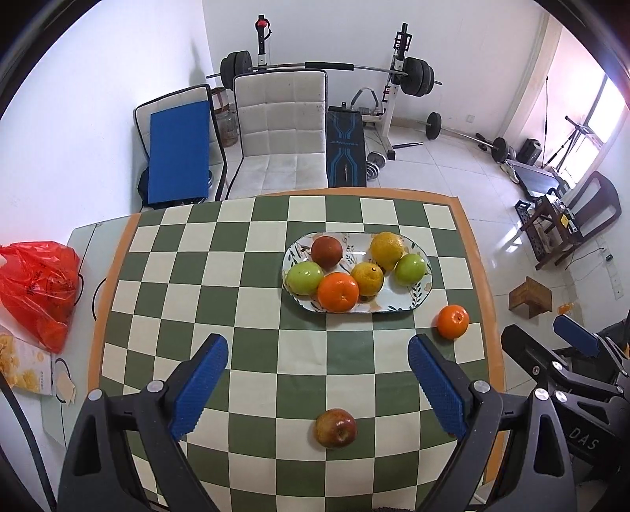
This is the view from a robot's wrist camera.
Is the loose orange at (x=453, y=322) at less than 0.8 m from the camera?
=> Yes.
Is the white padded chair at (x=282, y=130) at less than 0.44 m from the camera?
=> No.
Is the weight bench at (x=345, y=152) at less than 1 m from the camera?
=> No.
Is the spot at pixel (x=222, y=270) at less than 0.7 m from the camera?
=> Yes.
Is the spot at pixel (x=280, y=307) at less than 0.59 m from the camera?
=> Yes.
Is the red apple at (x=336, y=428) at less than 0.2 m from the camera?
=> No.
